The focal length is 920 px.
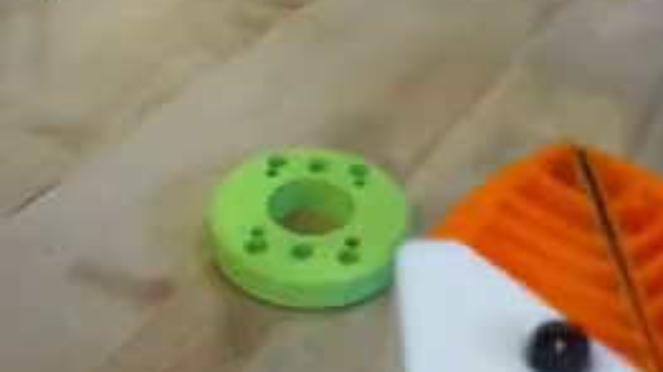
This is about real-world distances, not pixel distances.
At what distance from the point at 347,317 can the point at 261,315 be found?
3.5 centimetres

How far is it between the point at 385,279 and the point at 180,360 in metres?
0.090

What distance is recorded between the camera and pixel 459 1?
603 millimetres

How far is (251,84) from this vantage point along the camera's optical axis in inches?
20.15

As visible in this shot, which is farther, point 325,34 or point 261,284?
point 325,34

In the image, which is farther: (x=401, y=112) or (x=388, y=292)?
(x=401, y=112)

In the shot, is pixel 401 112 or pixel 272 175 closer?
pixel 272 175

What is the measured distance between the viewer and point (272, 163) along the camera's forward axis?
0.429m

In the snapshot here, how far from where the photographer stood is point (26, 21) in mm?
548

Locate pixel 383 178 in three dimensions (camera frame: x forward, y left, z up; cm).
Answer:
(42.3, -2.4, 0.4)

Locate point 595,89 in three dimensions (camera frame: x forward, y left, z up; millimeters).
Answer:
(529, -154, 56)

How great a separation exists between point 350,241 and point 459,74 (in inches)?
7.05

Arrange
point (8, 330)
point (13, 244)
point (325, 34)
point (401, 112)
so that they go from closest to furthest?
1. point (8, 330)
2. point (13, 244)
3. point (401, 112)
4. point (325, 34)

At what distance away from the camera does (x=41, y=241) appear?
0.407 metres

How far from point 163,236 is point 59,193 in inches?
2.24

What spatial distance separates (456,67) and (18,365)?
300 mm

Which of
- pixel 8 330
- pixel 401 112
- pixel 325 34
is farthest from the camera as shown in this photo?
pixel 325 34

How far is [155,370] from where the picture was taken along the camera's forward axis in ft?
1.171

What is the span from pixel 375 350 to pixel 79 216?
0.491ft

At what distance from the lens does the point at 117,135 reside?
18.41 inches

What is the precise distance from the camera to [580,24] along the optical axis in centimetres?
59.2

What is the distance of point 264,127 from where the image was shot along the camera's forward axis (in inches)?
18.94

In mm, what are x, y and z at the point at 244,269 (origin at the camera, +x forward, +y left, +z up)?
(379, 35, -34)
